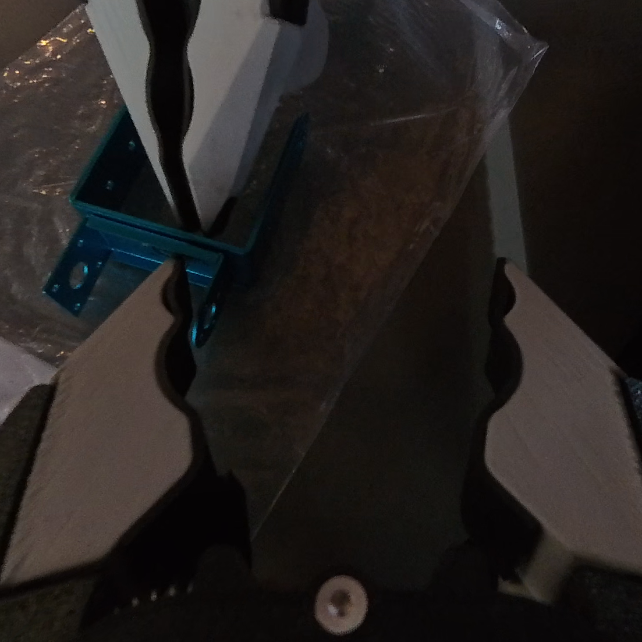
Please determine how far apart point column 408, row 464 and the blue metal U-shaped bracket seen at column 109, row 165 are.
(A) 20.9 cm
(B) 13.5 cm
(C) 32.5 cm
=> (B) 13.5 cm
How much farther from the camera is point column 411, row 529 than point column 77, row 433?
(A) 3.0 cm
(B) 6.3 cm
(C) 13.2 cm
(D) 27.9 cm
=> (B) 6.3 cm
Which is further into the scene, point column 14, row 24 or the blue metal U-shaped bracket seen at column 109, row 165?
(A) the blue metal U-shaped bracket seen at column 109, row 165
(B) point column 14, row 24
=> (B) point column 14, row 24
